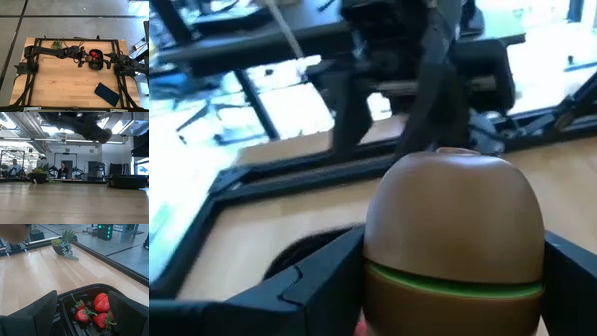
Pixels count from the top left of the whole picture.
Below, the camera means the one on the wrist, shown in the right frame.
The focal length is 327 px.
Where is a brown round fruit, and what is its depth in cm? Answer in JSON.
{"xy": [454, 241], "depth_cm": 7.9}
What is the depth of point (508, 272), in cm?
7.9
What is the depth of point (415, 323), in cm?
7.9
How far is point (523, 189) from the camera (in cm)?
8.9
